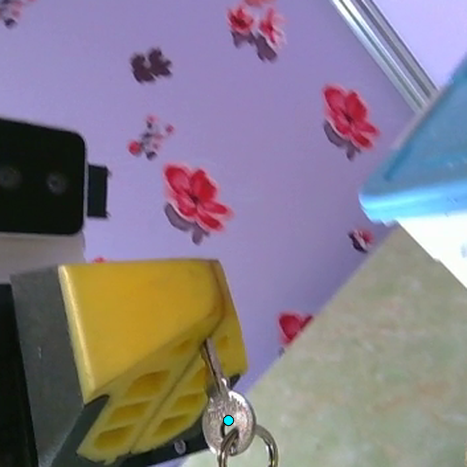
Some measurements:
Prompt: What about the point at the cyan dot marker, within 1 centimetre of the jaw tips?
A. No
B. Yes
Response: A

